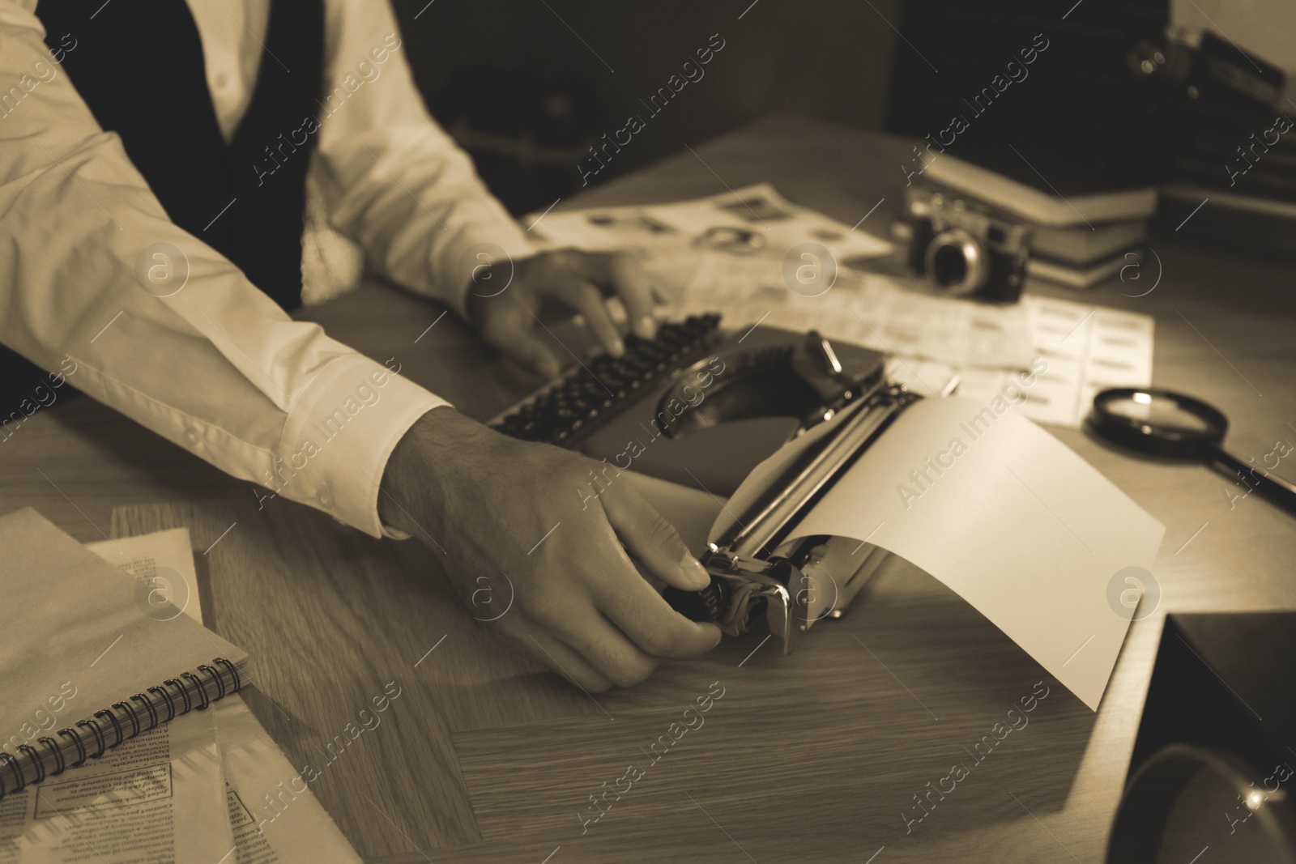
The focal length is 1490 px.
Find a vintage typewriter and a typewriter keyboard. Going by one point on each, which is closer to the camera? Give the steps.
Vintage typewriter: at (723, 440), depth: about 89.0 cm
Typewriter keyboard: at (607, 385), depth: about 97.9 cm
Depths: 89.0 < 97.9
Answer: vintage typewriter
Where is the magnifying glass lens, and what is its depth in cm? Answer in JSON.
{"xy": [1157, 421], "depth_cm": 105.3}
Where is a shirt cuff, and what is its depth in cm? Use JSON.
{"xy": [347, 440], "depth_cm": 86.6}
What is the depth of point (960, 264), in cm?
129.5
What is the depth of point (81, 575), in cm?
81.1
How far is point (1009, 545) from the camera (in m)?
0.818
